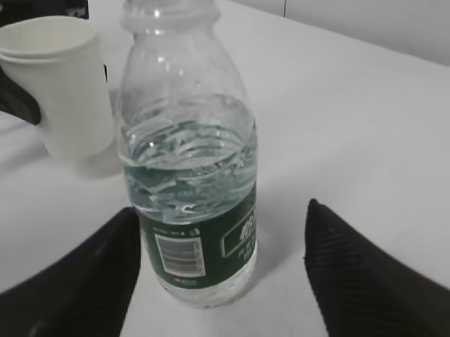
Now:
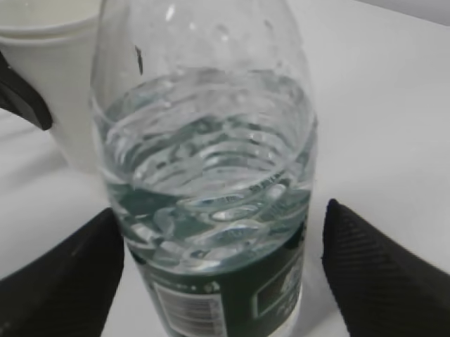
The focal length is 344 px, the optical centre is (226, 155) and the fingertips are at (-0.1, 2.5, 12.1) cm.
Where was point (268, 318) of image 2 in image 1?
[232, 258]
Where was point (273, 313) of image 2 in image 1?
[236, 255]
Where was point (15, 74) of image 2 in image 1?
[14, 82]
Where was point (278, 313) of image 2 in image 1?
[239, 256]
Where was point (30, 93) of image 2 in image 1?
[27, 97]
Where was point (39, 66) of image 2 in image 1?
[36, 78]
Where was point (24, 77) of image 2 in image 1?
[22, 85]
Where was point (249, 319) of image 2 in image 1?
[219, 257]
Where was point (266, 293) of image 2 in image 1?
[230, 239]
